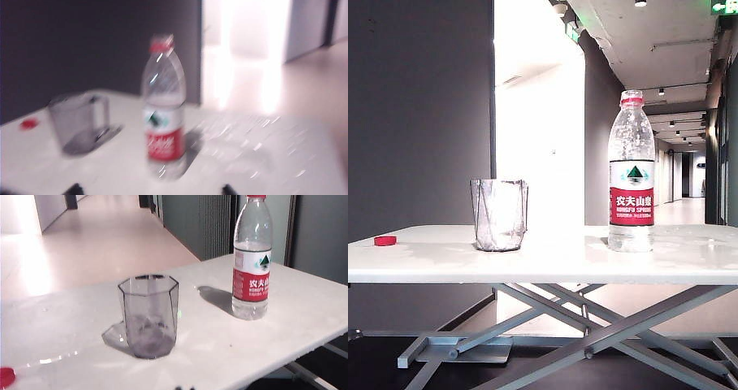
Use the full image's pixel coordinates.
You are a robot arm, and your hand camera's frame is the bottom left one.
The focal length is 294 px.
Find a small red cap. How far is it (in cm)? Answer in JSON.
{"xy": [6, 377], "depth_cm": 36.4}
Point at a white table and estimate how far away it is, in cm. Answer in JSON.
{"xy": [312, 300], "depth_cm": 59.9}
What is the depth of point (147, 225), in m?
5.204
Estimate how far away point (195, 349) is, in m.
0.439
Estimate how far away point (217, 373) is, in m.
0.388
